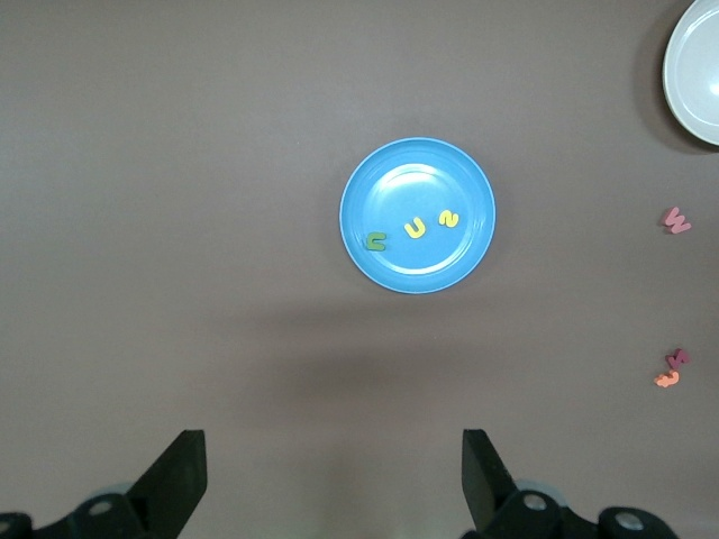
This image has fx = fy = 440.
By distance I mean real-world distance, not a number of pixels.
### Tell me how far it is between point (606,492) and point (138,184).
about 793 mm

### distance camera point (138,184)
about 569 mm

### What's the depth to point (180,295)?
about 594 mm

### Length of the straight line joining point (697,182) and point (120,69)?
about 755 mm

